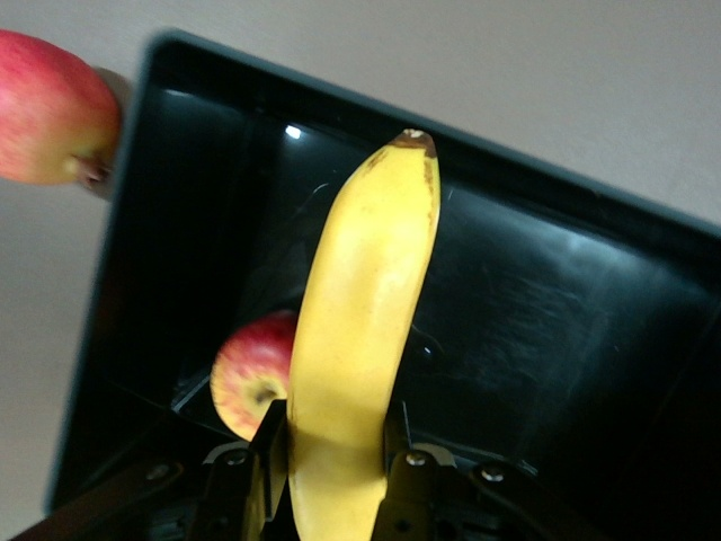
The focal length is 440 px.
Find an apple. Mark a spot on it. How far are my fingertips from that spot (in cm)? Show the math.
Where the fingertips would meet: pixel (336, 440), depth ≈ 16.4 cm
Apple: pixel (59, 109), depth ≈ 21.7 cm
Forward = object depth - fingertip depth = 21.7 - 16.4 = 5.3 cm
Right of the fingertips ≈ -14.3 cm
Down from the fingertips ≈ -14.5 cm
Total distance = sqrt(forward^2 + right^2 + down^2) = sqrt(5.3^2 + (-14.3)^2 + (-14.5)^2) = 21.0 cm
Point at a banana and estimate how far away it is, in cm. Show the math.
Position in the image: (372, 258)
Edges: (298, 323), (403, 343)
Size in pixels = sqrt((403 - 298)^2 + (343 - 323)^2) = 107 px
Real size ≈ 3.3 cm
Depth = focal length * real size / size in pixels = 440 * 3.3 / 107 = 13.6 cm
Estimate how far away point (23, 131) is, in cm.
21.2
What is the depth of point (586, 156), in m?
0.248
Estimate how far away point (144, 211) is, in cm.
20.1
